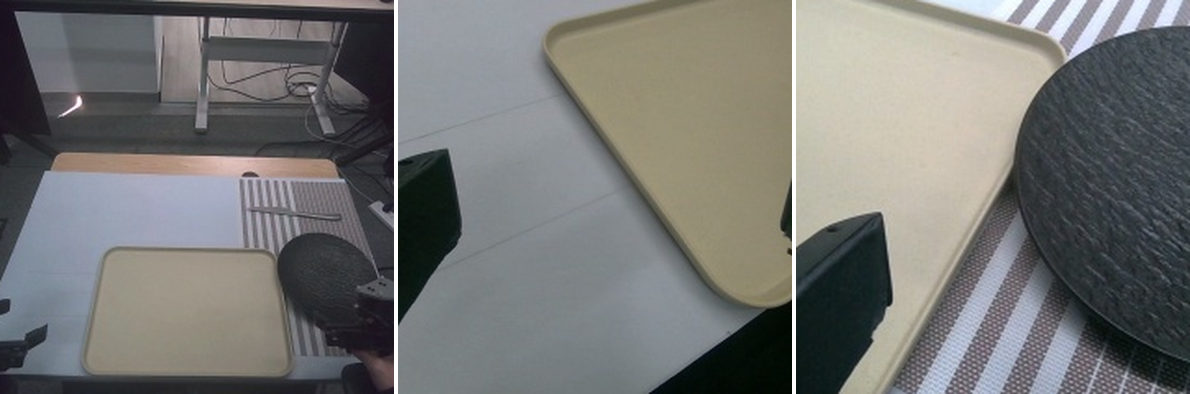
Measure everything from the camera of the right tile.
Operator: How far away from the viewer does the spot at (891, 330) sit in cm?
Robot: around 19.9 cm
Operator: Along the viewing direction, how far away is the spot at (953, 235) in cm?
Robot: around 22.1 cm
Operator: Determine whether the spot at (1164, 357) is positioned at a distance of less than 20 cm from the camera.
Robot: yes
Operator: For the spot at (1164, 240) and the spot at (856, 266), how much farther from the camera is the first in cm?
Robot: around 10.9 cm
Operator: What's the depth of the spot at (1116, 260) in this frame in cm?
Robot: around 18.5 cm
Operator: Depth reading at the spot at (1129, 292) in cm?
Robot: around 17.4 cm
